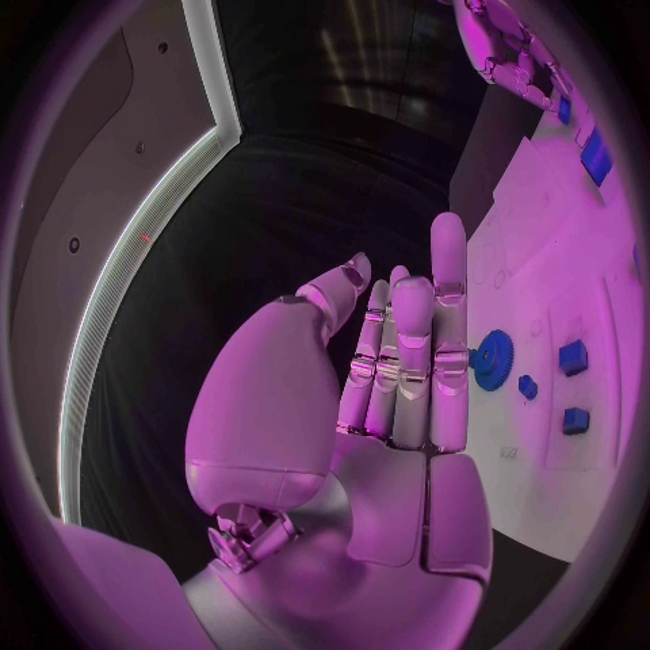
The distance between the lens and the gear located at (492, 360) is 157 mm.
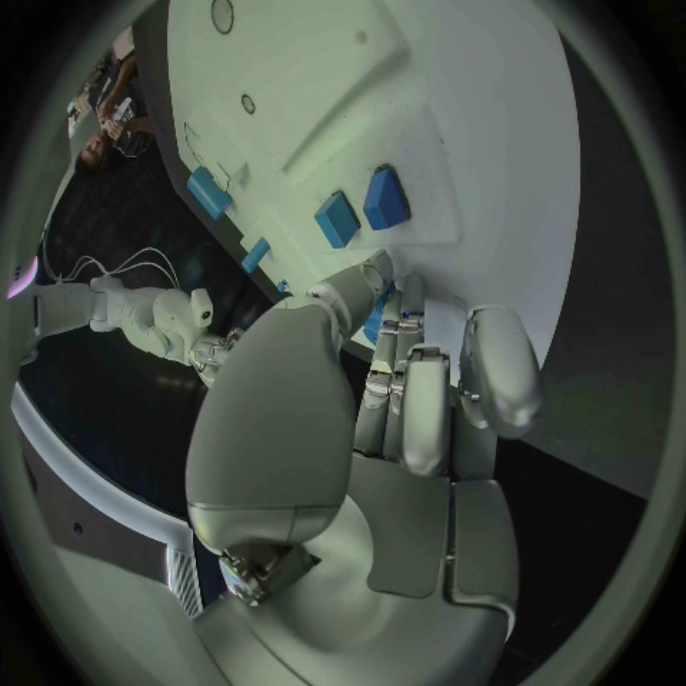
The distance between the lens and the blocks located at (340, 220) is 106 mm.
